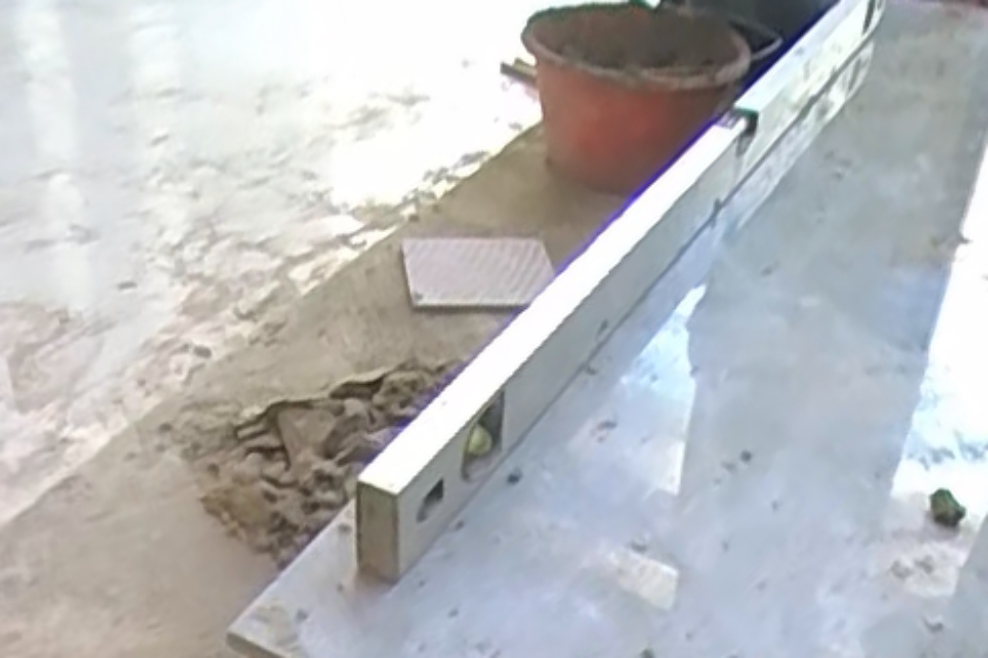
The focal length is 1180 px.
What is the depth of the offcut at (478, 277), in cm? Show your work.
Opposite edges: (404, 272), (554, 272)
Actual size ≈ 14.7 cm
Size in the image = 554 - 404 = 150 px
Depth = focal length · actual size / size in the image = 1180 · 14.7 / 150 = 115.6 cm
